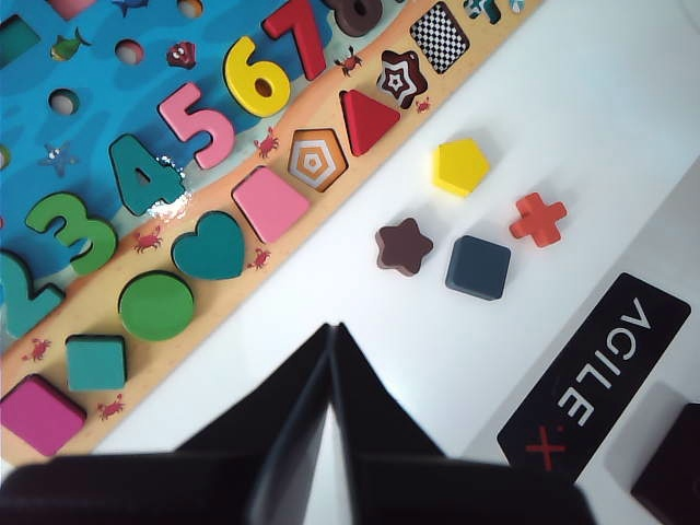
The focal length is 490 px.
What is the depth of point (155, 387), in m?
0.214
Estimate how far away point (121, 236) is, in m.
0.203
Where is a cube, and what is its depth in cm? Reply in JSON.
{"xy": [478, 268], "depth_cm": 25.5}
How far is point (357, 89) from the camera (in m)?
0.243
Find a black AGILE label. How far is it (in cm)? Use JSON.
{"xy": [596, 377], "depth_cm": 29.8}
